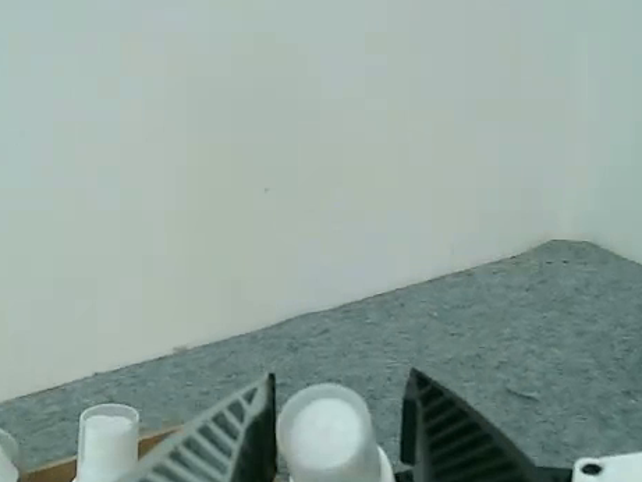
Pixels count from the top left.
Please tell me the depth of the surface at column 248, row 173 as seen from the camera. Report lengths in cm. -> I'd say 52.2 centimetres.
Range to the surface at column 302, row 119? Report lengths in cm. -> The depth is 52.5 centimetres.
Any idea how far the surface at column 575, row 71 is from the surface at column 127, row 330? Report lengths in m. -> About 0.500 metres.
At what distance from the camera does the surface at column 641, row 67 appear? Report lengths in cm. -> Roughly 61.3 centimetres from the viewpoint.
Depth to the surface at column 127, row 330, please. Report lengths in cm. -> Close to 51.4 centimetres.
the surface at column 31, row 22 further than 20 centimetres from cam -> yes
